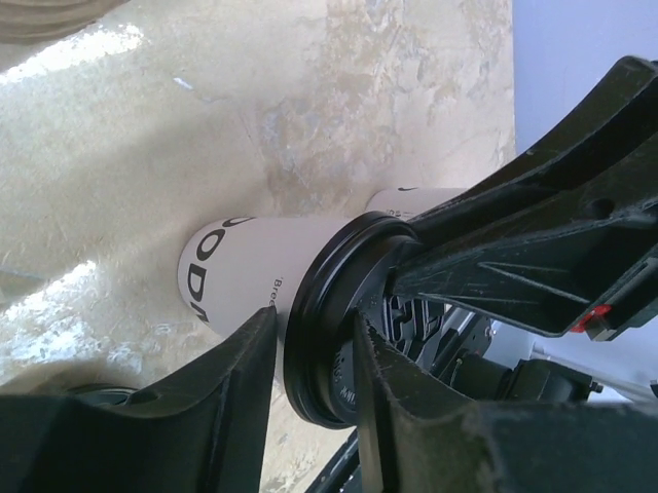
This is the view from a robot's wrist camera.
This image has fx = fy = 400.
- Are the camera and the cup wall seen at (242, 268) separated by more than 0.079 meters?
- Yep.
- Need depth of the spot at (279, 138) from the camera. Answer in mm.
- 250 millimeters.
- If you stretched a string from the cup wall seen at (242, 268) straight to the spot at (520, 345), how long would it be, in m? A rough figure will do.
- 0.66 meters.
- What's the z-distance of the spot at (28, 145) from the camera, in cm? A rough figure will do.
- 16 centimeters.
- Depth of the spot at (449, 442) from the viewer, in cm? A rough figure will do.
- 4 centimeters.
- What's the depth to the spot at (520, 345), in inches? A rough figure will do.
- 28 inches.
